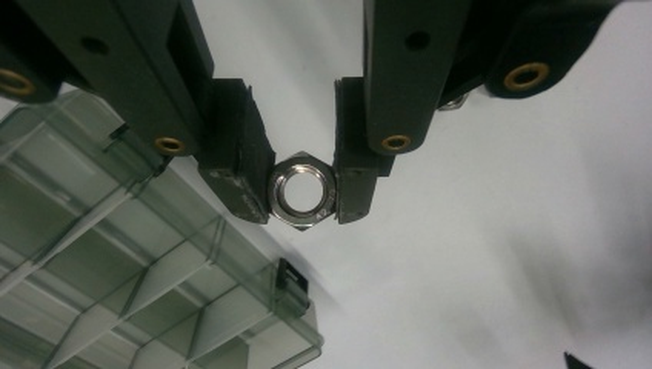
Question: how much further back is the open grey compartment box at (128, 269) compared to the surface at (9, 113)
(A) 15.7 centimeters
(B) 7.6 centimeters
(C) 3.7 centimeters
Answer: (B) 7.6 centimeters

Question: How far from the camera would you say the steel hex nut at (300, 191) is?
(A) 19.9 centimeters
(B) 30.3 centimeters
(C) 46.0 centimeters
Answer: (A) 19.9 centimeters

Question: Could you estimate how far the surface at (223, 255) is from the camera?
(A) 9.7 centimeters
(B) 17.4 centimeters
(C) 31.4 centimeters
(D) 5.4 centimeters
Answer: (B) 17.4 centimeters

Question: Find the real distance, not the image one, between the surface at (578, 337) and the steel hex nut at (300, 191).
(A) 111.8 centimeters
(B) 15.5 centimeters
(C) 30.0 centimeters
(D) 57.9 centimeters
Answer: (C) 30.0 centimeters

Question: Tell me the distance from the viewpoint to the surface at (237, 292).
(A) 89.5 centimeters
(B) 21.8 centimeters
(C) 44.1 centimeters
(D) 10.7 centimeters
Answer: (B) 21.8 centimeters

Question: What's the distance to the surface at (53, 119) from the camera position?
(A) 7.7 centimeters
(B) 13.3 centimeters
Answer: (B) 13.3 centimeters

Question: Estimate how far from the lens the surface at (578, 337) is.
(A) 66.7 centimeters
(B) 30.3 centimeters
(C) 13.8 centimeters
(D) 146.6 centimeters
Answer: (B) 30.3 centimeters

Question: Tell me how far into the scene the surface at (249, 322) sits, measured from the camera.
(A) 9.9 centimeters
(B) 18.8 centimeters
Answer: (B) 18.8 centimeters

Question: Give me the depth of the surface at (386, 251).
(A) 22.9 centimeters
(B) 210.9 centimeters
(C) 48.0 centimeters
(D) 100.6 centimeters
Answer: (A) 22.9 centimeters

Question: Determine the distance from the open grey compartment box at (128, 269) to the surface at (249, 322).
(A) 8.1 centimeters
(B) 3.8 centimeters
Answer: (A) 8.1 centimeters

